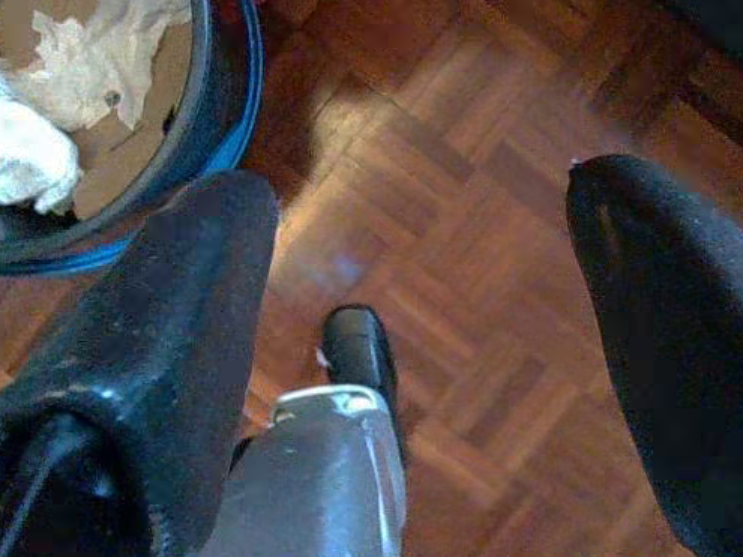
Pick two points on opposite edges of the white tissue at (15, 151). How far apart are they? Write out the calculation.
Physical size ≈ 8.0 cm
Edge pixels: (6, 204), (24, 105)
Size in the image = √((24 − 6)² + (204 − 105)²) = 101 px
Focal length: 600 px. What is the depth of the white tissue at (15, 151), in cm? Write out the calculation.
Distance = focal length × physical size ÷ size in the image = 600 × 8.0 ÷ 101 = 47.5 cm
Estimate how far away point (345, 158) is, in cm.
64.8
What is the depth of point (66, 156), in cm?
47.0
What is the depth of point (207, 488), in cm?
7.0
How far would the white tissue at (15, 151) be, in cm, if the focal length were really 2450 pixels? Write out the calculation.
Distance = focal length × physical size ÷ size in the image = 2450 × 8.0 ÷ 101 = 194.1 cm
